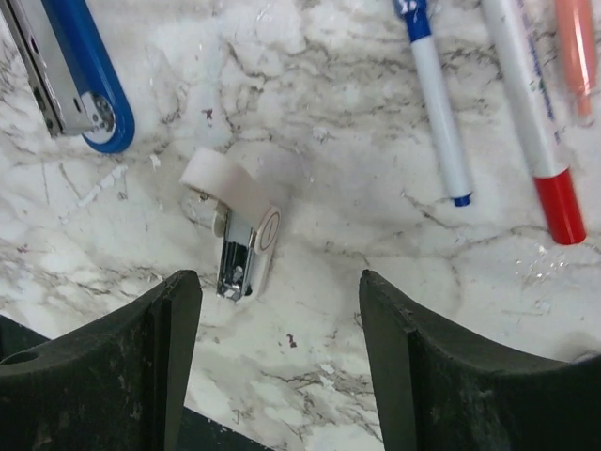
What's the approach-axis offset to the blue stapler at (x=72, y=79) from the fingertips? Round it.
Roughly 11 cm.
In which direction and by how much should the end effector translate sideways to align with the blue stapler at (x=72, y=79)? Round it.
Left by 11 cm.
